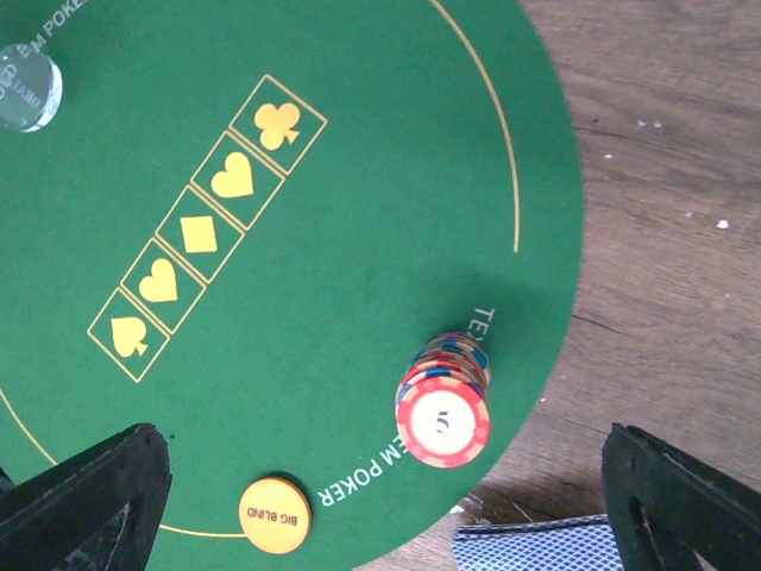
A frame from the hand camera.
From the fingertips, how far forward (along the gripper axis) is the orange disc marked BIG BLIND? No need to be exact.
0.14 m
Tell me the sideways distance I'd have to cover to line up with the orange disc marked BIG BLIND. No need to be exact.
left by 0.07 m
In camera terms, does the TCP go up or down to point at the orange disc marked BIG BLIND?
down
